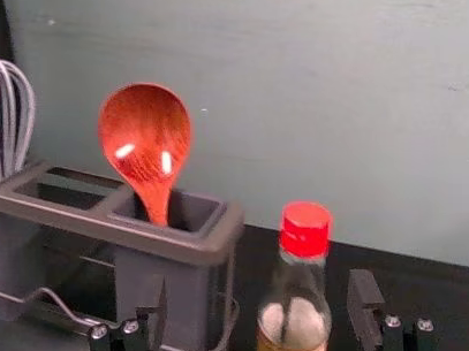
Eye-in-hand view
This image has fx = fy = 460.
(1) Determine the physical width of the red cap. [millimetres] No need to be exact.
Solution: 28
